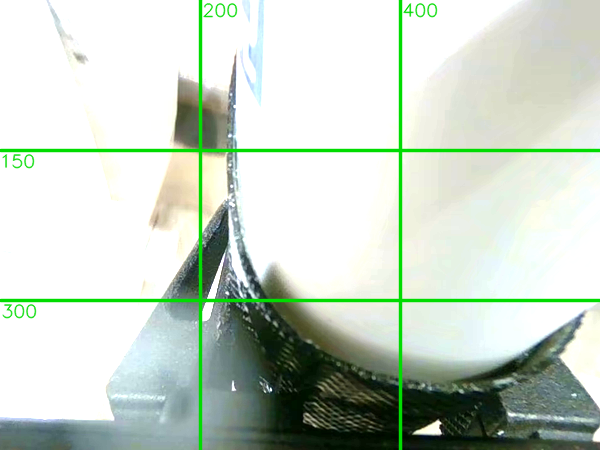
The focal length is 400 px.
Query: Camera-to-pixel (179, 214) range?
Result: 92.5 cm from the camera.
